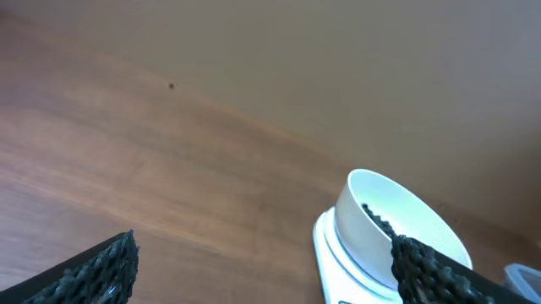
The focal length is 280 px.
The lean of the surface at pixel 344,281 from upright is 83 degrees.
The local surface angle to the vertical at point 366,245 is 13 degrees.
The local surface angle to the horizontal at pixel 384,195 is 79 degrees.
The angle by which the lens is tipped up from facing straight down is 63 degrees.
